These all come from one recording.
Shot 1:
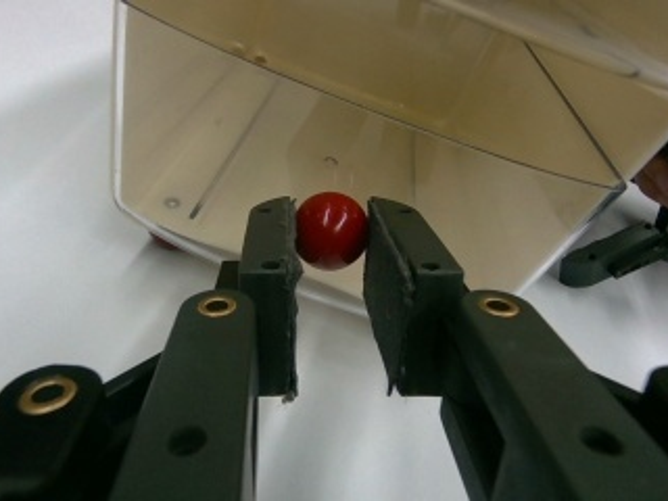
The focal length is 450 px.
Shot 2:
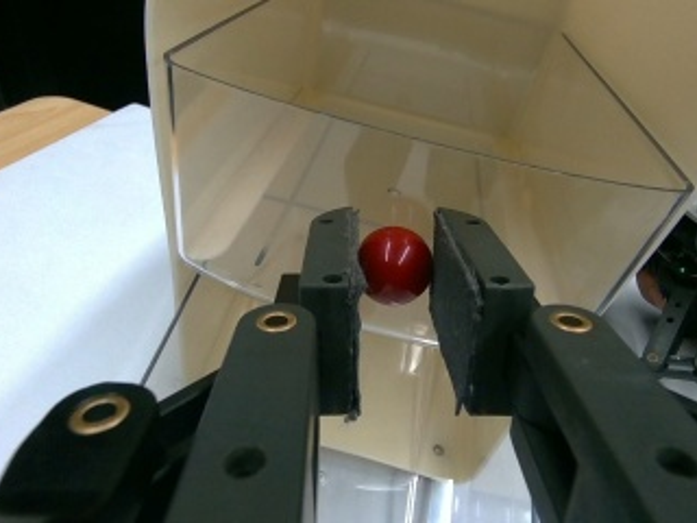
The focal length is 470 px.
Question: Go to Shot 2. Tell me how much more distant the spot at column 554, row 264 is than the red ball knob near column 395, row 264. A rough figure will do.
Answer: 40mm

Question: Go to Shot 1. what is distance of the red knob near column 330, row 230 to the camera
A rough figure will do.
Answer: 103mm

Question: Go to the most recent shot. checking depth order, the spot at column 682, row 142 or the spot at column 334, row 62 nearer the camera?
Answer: the spot at column 682, row 142

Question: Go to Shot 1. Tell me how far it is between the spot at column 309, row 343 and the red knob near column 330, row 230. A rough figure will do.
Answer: 62mm

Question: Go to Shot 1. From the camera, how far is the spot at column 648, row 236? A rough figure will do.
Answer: 211mm

